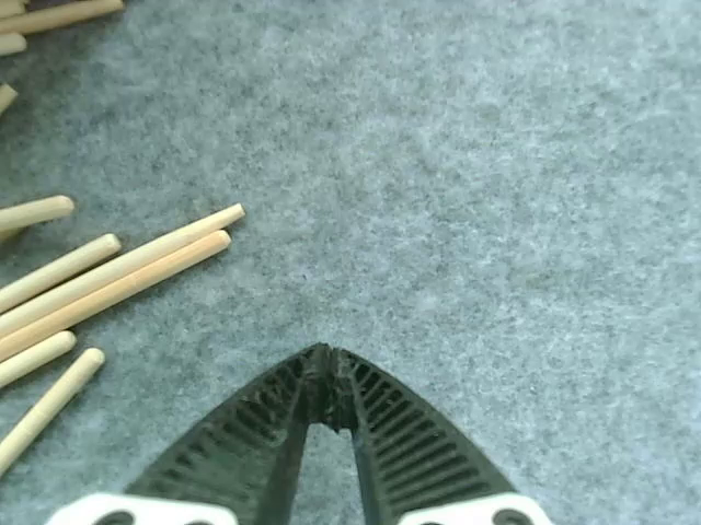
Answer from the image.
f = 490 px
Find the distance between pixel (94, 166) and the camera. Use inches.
5.8 inches
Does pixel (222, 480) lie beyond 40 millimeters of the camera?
Yes
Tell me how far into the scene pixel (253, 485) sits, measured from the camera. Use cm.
7.4 centimeters
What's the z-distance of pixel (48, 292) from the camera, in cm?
13.7 centimeters
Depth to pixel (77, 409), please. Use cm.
13.6 centimeters
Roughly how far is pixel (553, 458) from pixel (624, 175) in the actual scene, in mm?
83 millimeters
